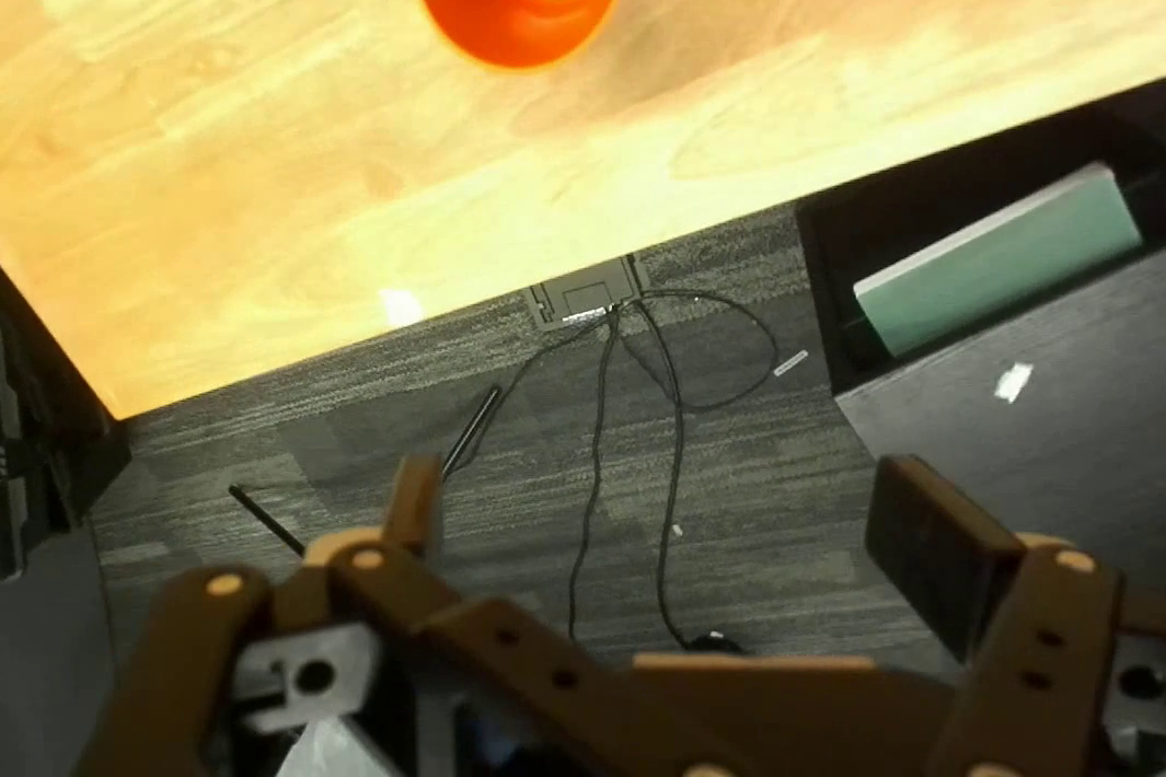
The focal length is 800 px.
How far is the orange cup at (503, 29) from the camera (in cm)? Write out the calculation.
Real size ≈ 6.1 cm
Edges: (438, 29), (597, 29)
Size in pixels = 597 - 438 = 159 px
Distance = focal length * real size / size in pixels = 800 * 6.1 / 159 = 30.7 cm
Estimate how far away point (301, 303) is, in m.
0.490
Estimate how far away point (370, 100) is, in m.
0.415
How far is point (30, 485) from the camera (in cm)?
129.1
